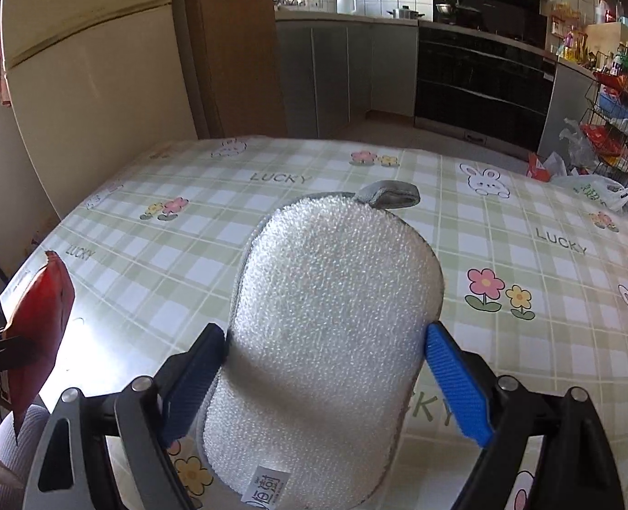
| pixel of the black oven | (x=480, y=83) |
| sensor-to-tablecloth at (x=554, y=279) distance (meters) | 0.229 |
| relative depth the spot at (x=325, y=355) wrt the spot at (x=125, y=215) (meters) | -0.280 |
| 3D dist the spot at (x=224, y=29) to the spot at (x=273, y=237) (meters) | 0.833 |
